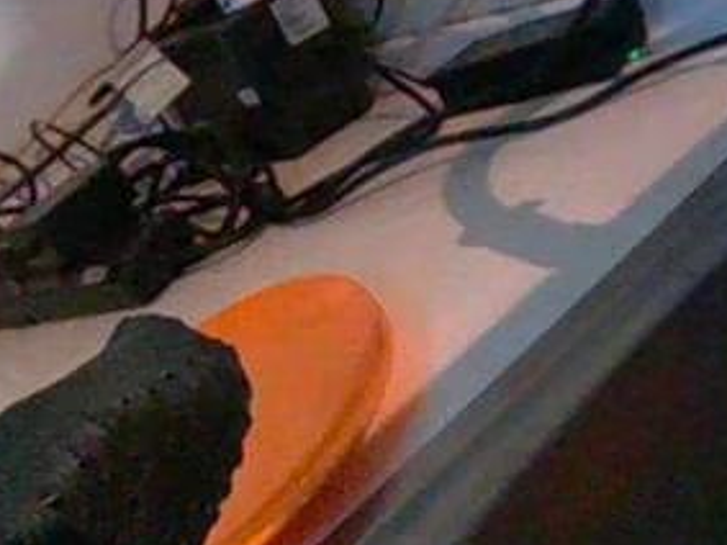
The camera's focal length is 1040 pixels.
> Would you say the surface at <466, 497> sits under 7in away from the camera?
no
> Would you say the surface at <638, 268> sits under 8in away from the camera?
no
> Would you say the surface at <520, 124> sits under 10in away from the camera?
no
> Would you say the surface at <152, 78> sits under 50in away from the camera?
yes
